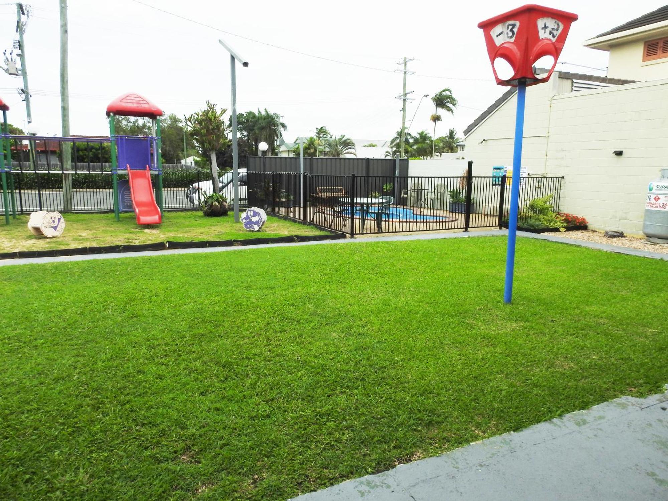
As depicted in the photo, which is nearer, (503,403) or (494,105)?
(503,403)

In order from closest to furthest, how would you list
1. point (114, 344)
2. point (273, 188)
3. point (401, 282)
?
point (114, 344) → point (401, 282) → point (273, 188)

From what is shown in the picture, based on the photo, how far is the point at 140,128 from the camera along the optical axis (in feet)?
186

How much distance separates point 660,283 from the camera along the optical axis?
6680mm

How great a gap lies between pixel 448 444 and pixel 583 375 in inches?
64.7

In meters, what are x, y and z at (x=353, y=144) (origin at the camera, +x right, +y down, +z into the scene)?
(2.75, -15.22, 63.78)

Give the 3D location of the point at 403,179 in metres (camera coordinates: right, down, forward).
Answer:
(3.43, -3.51, 21.97)

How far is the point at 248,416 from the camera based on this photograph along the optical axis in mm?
2980

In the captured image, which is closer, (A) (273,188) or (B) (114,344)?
(B) (114,344)

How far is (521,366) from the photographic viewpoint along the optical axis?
3812 mm

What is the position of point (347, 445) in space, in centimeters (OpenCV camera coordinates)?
(8, 119, 272)

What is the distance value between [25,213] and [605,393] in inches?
652

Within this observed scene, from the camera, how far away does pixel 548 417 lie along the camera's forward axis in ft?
10.1

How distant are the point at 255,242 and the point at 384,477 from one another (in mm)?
7949

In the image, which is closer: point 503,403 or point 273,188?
point 503,403

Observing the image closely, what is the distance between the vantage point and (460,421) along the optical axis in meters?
2.99

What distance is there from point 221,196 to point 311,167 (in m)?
5.28

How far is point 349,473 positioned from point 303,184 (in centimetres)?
1358

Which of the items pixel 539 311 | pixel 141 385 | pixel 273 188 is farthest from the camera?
pixel 273 188

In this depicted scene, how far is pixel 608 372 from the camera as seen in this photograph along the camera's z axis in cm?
373

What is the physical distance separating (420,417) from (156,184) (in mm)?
18171

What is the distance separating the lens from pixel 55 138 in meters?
12.9

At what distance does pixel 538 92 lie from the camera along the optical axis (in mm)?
14258
